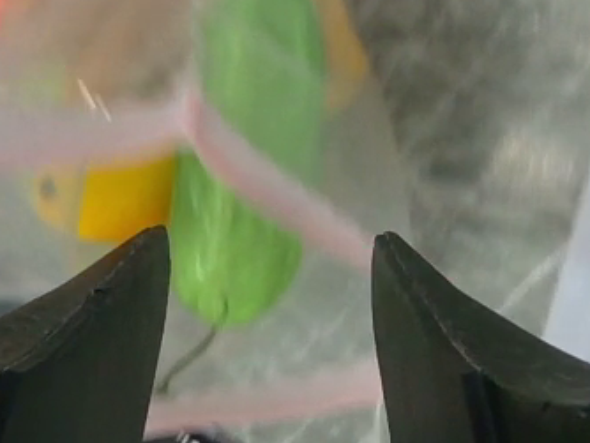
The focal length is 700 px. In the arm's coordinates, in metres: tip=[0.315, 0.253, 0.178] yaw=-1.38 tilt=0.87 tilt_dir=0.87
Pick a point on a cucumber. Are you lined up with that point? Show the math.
Cucumber: pixel (235, 260)
Spot straight below the gripper: (528, 127)
Offset right in the image ≈ -0.053 m
Offset up in the image ≈ -0.032 m
Image right, in the arm's axes = (cos(yaw), sin(yaw)) = (cos(-1.38), sin(-1.38)) = (0.190, -0.982)
Image up, in the arm's axes = (-sin(yaw), cos(yaw)) = (0.982, 0.190)
Move = offset right · image right + offset up · image up = -0.053 · (0.190, -0.982) + (-0.032) · (0.982, 0.190) = (-0.041, 0.046) m
Goal = tip + move = (0.315, 0.253) + (-0.041, 0.046) = (0.274, 0.299) m
Distance to move = √((-0.041)² + 0.046²) = 0.062 m
Lined up (within 0.02 m)? 0.062 ≥ 0.02, so no
